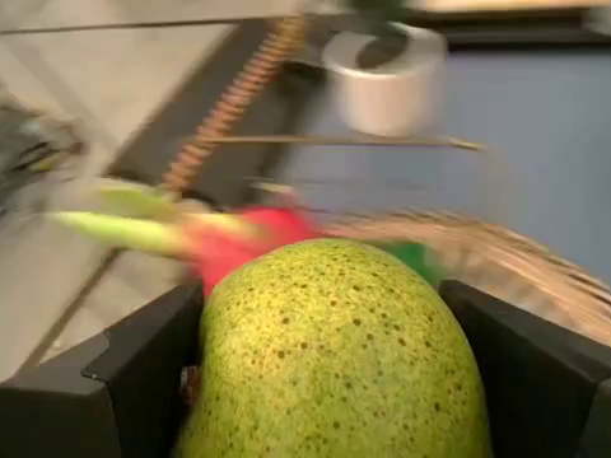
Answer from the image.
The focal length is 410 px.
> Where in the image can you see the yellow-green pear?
<332, 341>
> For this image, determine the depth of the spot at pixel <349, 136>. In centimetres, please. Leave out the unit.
45.2
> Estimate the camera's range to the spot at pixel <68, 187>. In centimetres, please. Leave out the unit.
200.9
